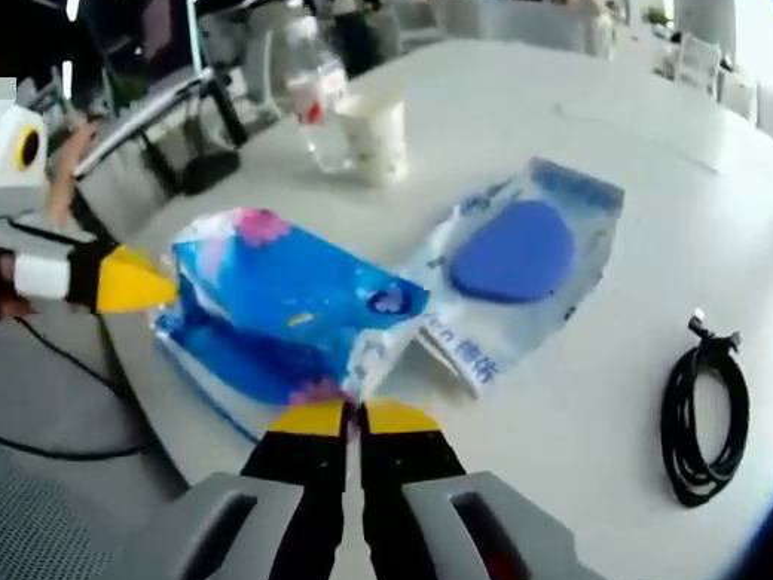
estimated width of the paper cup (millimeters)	52
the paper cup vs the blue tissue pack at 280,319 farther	paper cup
